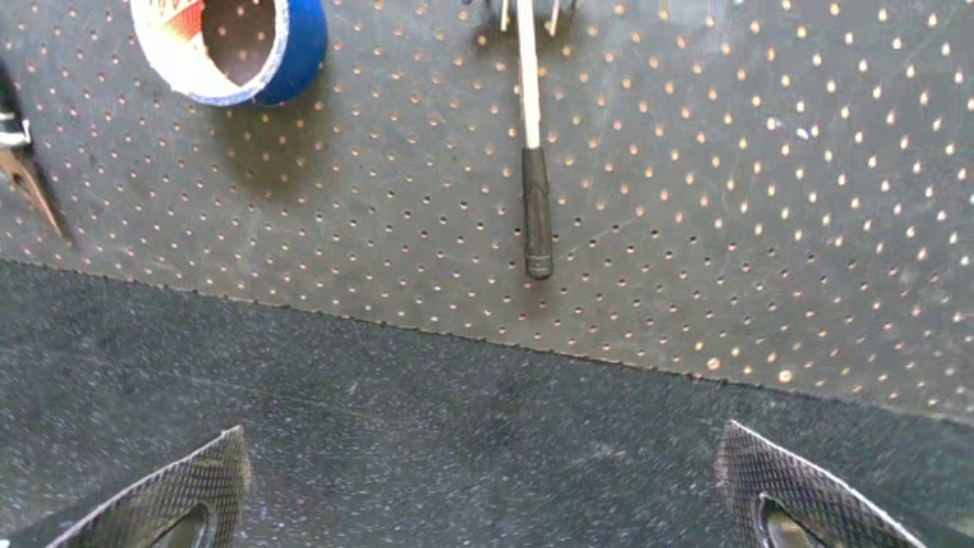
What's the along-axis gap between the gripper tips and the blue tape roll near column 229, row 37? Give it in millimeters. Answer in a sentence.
Moving straight along its axis, the tool tip reaches the level of the blue tape roll near column 229, row 37 after 275 millimetres.
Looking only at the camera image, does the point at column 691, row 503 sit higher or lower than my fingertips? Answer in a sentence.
In the camera image, the point at column 691, row 503 appears lower than the fingertips.
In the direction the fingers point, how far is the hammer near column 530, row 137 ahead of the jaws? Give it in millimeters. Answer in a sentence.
Moving straight along its axis, the tool tip reaches the level of the hammer near column 530, row 137 after 241 millimetres.
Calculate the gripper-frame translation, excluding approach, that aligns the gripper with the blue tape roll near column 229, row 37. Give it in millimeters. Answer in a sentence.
The alignment correction needed for the blue tape roll near column 229, row 37 in the tool frame is 168 millimetres left and 60 millimetres up.
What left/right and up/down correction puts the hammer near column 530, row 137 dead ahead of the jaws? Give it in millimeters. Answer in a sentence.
For a straight-on approach to the hammer near column 530, row 137, shift the end effector 24 millimetres right and 4 millimetres up.
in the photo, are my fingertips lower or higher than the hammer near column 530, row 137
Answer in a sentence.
In the photo, the fingertips appear lower than the hammer near column 530, row 137.
